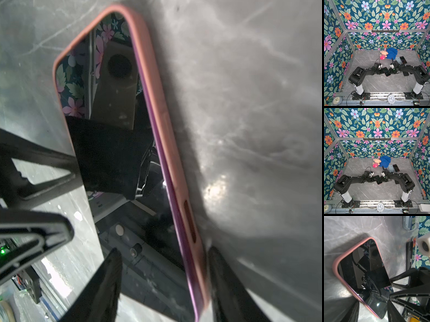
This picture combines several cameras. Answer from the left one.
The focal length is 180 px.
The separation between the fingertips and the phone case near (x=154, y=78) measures 8.2cm.
